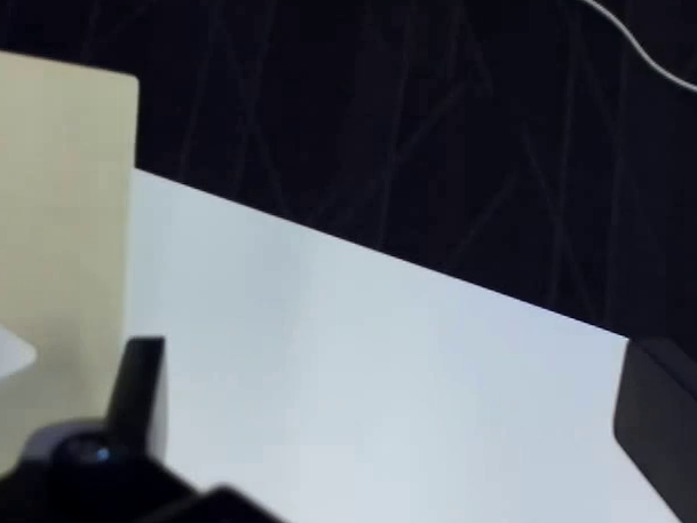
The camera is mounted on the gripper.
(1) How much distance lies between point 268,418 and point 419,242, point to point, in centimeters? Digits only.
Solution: 96.7
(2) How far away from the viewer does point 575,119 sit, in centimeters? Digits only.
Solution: 144.8
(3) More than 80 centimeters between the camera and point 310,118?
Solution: Yes
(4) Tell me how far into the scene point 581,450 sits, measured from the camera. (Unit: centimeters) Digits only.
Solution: 37.6
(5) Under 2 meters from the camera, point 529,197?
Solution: Yes
